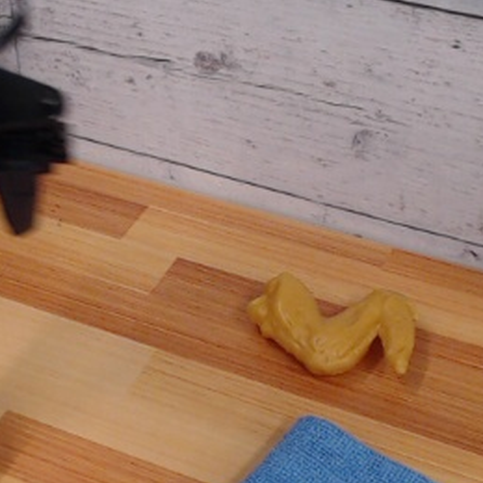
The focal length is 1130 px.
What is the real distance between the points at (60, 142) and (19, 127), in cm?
1.5
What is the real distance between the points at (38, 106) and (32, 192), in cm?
3.5
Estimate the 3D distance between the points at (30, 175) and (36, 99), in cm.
2.7
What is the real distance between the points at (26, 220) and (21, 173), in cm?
3.3
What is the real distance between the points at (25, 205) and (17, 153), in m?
0.028
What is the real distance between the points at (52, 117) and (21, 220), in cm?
5.6
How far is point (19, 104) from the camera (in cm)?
37.0
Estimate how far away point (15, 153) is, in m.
0.380
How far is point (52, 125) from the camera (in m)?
0.378
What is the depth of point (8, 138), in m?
0.380
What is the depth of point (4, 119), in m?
0.368
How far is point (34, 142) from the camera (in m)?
0.383
